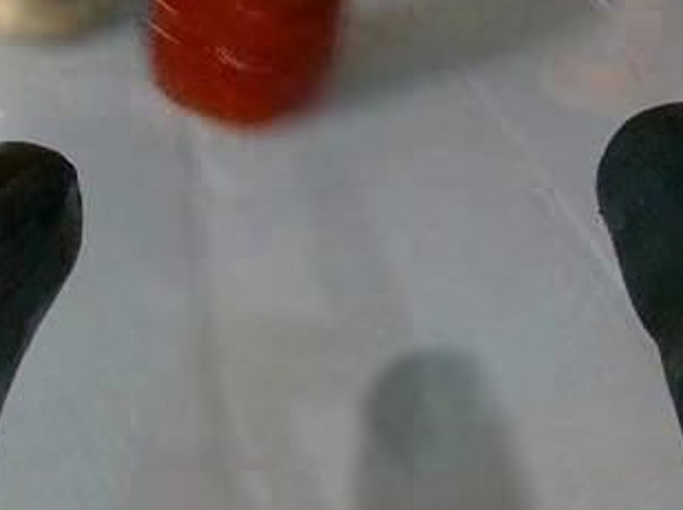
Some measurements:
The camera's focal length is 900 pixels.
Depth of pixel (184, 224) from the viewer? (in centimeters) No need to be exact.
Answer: Around 25 centimeters.
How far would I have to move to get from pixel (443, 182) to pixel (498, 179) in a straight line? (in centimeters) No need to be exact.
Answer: Around 2 centimeters.
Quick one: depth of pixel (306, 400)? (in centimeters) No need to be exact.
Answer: Around 21 centimeters.
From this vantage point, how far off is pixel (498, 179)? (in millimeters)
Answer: Around 300 millimeters.
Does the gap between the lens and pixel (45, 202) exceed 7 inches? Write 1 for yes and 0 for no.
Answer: 0
